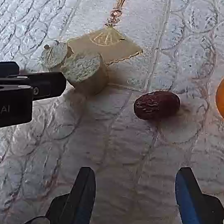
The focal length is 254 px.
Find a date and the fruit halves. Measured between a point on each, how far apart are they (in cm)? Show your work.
Date: pixel (156, 105), depth ≈ 15.4 cm
Fruit halves: pixel (80, 66), depth ≈ 18.4 cm
Gap across the image ≈ 6.1 cm
Depth gap = 18.4 - 15.4 = 3.0 cm
Total distance = √(gap across the image² + depth gap²) = √(6.1² + 3.0²) = 6.8 cm
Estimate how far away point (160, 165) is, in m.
0.15
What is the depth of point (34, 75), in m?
0.16
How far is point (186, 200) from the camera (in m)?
0.10
